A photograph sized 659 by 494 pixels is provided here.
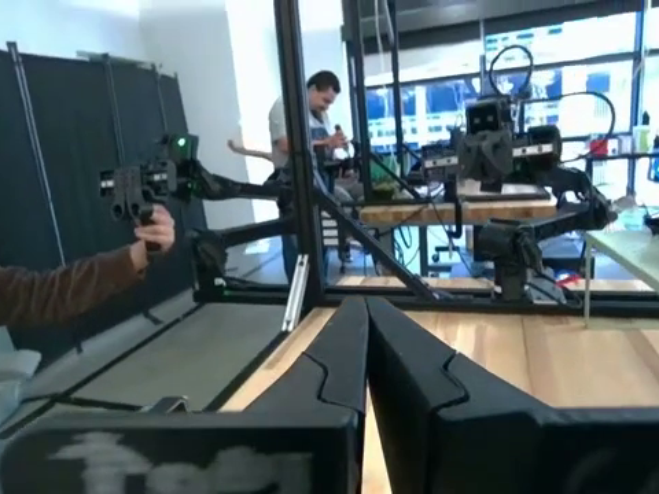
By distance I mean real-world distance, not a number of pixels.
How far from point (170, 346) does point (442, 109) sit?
3331 millimetres

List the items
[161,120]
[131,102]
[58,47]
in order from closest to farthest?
[58,47]
[131,102]
[161,120]

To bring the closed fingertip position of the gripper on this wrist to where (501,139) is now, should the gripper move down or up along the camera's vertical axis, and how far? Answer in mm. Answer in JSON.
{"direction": "up", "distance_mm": 162}

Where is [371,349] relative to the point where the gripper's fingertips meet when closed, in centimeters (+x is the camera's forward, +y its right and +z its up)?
(-2.2, -0.3, -0.2)

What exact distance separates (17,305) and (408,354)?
2.838 ft

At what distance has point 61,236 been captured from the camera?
255.0cm

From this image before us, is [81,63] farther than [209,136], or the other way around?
[209,136]

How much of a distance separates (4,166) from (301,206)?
2192 mm

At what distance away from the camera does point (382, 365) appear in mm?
85

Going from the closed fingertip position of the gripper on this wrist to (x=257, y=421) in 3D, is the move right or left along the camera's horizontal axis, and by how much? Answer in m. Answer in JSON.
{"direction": "left", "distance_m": 0.017}

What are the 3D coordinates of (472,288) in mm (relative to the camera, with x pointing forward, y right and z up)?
(832, 268, -78)

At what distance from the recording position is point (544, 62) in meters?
4.363

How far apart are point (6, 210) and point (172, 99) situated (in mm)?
1773

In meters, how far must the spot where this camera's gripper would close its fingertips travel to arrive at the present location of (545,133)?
0.582

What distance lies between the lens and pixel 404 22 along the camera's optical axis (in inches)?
172.35

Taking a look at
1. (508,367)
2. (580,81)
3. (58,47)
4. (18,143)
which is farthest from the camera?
(580,81)

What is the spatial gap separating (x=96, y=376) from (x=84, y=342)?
506 mm

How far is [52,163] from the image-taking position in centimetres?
253.2

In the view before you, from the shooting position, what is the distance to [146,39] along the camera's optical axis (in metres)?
3.595

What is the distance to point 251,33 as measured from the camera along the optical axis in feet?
12.312

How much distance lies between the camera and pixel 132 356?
2.728 meters

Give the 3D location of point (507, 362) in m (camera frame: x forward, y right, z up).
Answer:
(0.606, 0.243, -0.158)

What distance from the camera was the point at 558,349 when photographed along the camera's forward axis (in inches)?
24.79

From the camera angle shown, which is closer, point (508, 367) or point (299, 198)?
point (508, 367)

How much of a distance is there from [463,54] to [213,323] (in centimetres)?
342.3

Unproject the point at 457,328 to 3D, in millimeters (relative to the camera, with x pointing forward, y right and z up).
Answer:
(725, 209, -133)
